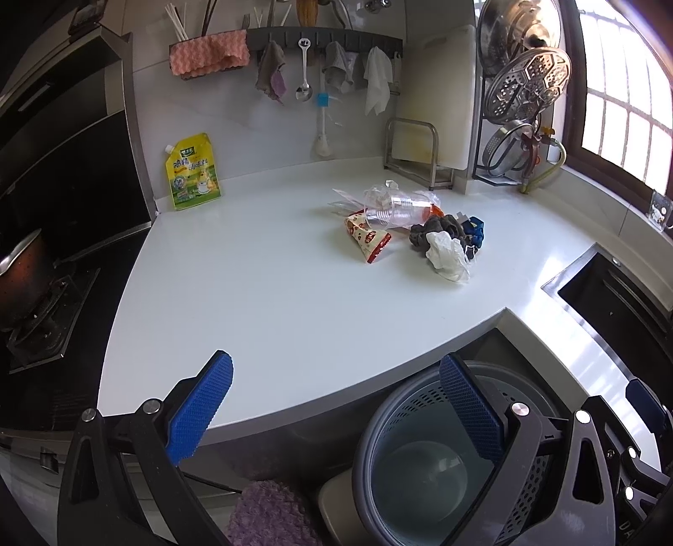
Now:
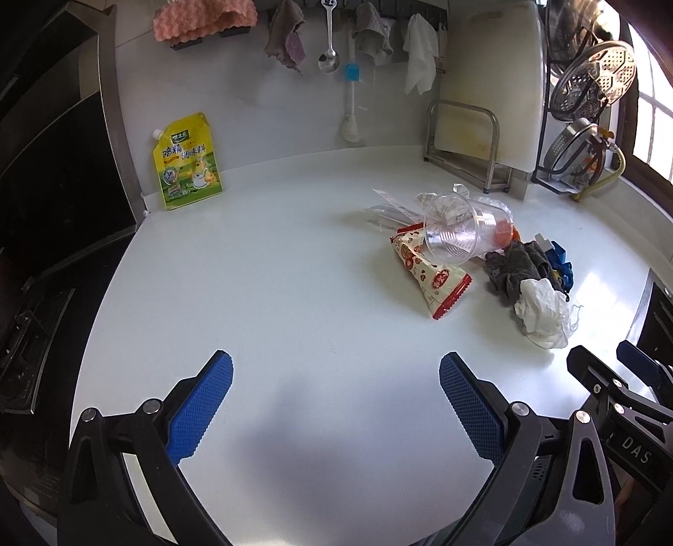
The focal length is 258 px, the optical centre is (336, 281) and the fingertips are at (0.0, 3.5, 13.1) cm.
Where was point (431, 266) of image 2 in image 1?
[364, 230]
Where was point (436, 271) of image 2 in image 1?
[367, 232]
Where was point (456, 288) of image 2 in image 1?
[380, 242]
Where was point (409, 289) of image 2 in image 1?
[353, 248]
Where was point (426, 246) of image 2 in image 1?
[366, 222]
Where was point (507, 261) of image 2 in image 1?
[424, 228]
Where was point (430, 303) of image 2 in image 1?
[365, 253]
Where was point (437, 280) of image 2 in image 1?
[368, 238]
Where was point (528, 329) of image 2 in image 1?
[436, 266]
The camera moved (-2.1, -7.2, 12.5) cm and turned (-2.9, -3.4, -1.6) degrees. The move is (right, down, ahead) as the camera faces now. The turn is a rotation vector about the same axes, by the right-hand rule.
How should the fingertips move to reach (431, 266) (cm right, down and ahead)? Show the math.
Same point in image 1: (364, 230)
Lens distortion: too large to triangulate
Depth ≈ 21.1 cm
Right of the camera ≈ 8.1 cm
Down from the camera ≈ -1.3 cm
From the fingertips = (right, down, depth) − fingertips = (8.1, -1.3, 21.1) − (0.0, 3.5, 13.1) = (8.1, -4.8, 8.0) cm
If I closed now, would that point be between the fingertips? no
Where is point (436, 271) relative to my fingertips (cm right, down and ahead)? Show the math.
Same point in image 1: (367, 232)
Lens distortion: small
Without the rotation = (367, 232) rotated by (2.9, 3.4, 1.6) degrees = (385, 219)
Shift in y = 219 − 271 = -52 px
Pixels from centre = 219 − 281 = -62 px
Depth = (focal length × move down − pixels from centre × move ahead) ÷ shift = (258 × (-7.2) − (-62) × 12.5) ÷ (-52) = (-1857.6 − (-775)) ÷ (-52) = -1082.6 ÷ (-52) = 20.8 cm
Right of the camera ≈ 8.5 cm
Down from the camera ≈ -0.9 cm
From the fingertips = (right, down, depth) − fingertips = (8.5, -0.9, 20.8) − (0.0, 3.5, 13.1) = (8.5, -4.4, 7.7) cm
If I closed now, would that point be between the fingertips? no
